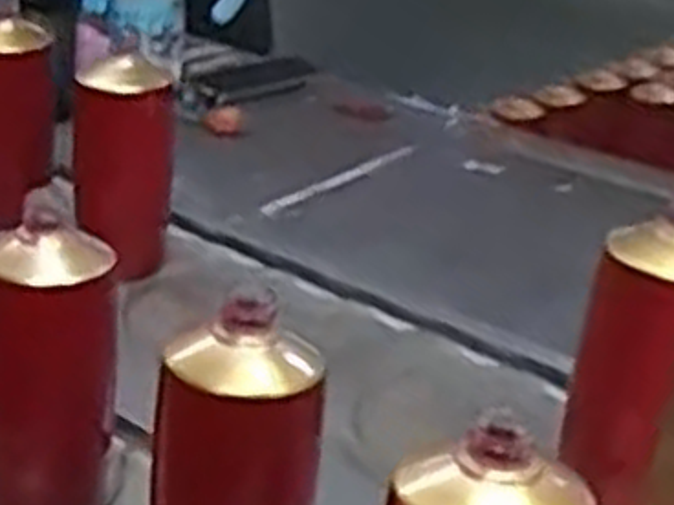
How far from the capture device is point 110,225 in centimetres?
106.5

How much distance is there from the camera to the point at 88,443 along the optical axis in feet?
2.459

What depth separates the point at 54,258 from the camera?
68.4 centimetres

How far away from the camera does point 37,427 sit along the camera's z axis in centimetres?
73.1

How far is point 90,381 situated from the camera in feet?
2.417

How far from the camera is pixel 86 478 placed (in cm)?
75.2

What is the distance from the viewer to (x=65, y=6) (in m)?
1.466

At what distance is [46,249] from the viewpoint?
2.239 ft
